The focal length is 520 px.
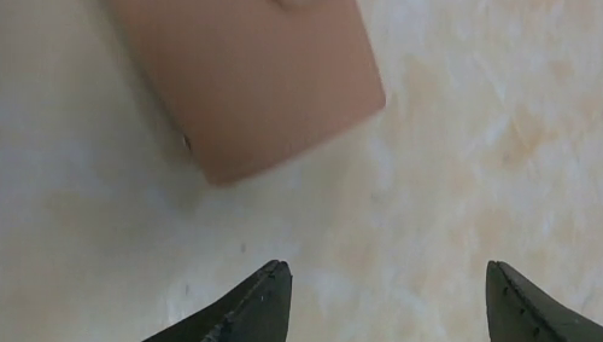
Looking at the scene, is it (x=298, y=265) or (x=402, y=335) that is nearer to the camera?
(x=298, y=265)

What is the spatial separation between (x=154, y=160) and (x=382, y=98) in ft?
0.256

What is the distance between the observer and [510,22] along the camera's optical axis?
27.3cm

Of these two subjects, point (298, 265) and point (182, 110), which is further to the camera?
point (298, 265)

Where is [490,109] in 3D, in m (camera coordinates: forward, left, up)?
(0.265, -0.099, 0.033)

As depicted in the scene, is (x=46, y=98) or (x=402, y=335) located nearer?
(x=46, y=98)

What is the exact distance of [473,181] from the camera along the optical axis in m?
0.259

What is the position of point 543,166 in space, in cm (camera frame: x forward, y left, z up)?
(29.9, -14.7, 0.4)

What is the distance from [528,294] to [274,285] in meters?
0.060

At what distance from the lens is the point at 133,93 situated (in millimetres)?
164

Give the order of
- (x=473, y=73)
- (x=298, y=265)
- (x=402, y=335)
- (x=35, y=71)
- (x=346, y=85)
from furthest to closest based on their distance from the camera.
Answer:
(x=473, y=73)
(x=402, y=335)
(x=298, y=265)
(x=346, y=85)
(x=35, y=71)

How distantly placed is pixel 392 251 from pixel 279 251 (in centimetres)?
5.9

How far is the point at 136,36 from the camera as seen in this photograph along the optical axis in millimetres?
151

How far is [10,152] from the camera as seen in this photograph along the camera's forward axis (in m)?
0.148

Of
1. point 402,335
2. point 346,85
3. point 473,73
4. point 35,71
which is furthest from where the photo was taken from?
point 473,73

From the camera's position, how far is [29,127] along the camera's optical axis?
0.493ft

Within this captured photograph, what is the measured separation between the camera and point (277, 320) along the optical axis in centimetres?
13.2

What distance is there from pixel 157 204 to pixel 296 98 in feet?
0.177

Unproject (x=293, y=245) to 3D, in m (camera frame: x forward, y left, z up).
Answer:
(0.198, 0.002, -0.028)

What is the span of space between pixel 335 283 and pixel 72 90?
4.52 inches

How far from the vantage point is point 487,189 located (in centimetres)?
26.7

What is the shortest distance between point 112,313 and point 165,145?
5.3cm

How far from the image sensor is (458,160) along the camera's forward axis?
25.2 centimetres
